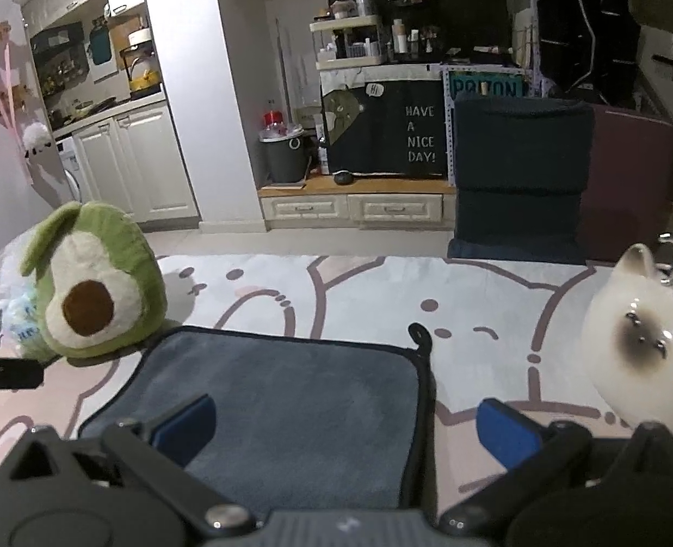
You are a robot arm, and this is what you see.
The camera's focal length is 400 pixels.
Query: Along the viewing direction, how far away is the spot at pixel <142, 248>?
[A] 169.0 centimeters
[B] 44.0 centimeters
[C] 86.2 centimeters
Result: [B]
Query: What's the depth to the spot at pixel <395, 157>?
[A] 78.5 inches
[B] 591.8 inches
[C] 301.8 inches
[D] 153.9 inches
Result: [A]
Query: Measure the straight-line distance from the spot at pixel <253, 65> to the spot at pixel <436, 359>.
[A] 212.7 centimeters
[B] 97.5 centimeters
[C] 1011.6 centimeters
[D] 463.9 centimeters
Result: [A]
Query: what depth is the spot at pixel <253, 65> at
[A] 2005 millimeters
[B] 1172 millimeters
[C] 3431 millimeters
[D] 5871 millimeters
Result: [A]
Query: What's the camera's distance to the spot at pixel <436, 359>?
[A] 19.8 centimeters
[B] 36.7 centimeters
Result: [B]
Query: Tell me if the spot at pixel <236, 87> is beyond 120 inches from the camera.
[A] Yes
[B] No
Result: [B]
